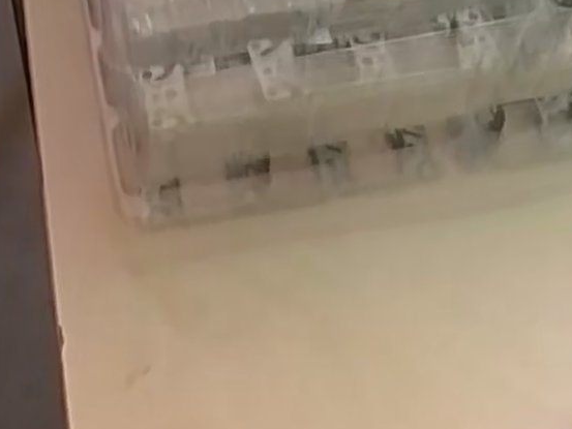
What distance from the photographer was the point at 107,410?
13.39 inches

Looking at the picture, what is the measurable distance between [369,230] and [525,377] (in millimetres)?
99

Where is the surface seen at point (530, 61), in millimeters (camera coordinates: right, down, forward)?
(109, -68, 365)

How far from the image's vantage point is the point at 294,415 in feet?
1.127

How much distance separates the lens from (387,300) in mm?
373

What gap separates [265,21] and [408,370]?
162mm

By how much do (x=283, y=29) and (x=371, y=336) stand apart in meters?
0.140

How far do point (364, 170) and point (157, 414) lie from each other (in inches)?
6.21

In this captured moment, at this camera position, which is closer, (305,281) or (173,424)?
(173,424)

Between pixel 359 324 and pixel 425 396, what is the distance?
1.74 inches

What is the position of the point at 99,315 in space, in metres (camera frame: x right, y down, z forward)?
(-0.084, 0.046, 0.362)

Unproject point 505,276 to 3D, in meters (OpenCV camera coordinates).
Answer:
(0.103, 0.029, 0.378)

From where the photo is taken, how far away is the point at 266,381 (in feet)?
1.151

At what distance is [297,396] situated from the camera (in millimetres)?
348

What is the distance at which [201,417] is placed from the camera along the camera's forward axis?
34.1 centimetres

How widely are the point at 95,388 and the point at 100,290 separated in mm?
46

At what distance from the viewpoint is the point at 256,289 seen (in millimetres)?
372

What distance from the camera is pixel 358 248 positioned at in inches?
15.16

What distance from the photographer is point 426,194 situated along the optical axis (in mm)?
396
